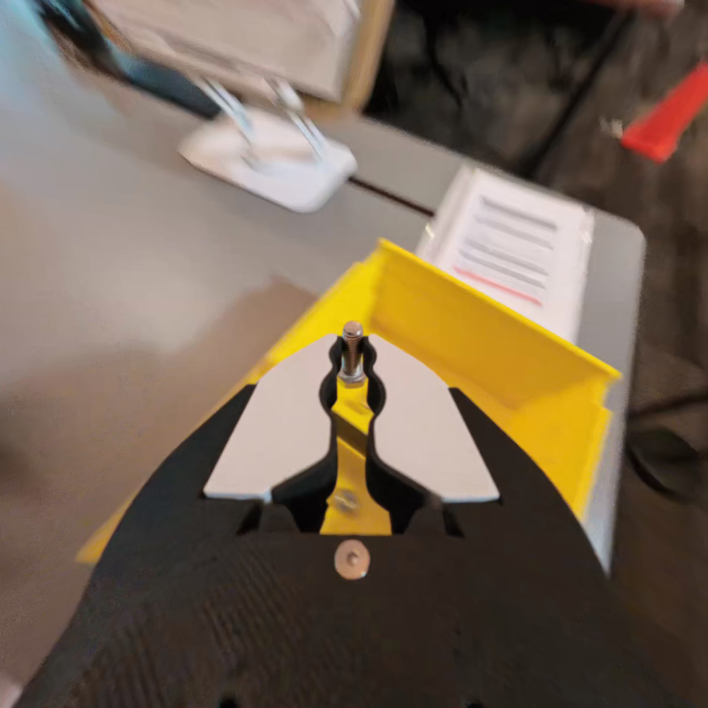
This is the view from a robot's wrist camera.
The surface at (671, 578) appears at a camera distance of 34.4 inches.
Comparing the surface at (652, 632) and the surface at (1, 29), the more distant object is the surface at (652, 632).
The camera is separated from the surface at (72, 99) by 19.1 inches.
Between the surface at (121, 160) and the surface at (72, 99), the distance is 7.6 inches.
